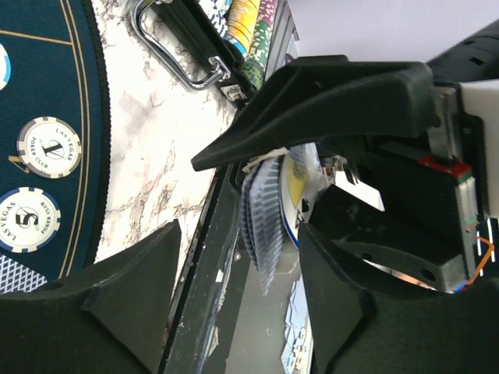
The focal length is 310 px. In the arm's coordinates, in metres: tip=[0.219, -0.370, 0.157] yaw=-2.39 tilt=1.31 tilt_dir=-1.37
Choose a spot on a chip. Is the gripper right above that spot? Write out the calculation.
Chip: at (30, 212)
Going straight down, the gripper lands at: (238, 229)
Error right in the picture ≈ -0.027 m
Error up in the picture ≈ 0.009 m
Picture right, in the arm's axes = (cos(yaw), sin(yaw)) = (cos(-2.39), sin(-2.39)) = (-0.731, -0.683)
Picture up, in the arm's axes = (-sin(yaw), cos(yaw)) = (0.683, -0.731)
Move = error right * picture right + error up * picture up = -0.027 * (-0.731, -0.683) + 0.009 * (0.683, -0.731) = (0.026, 0.012) m
Target = tip + move = (0.219, -0.370) + (0.026, 0.012) = (0.245, -0.358) m
Distance to move = sqrt(0.026^2 + 0.012^2) = 0.029 m
Lined up (within 0.02 m)? 0.029 >= 0.02, so no
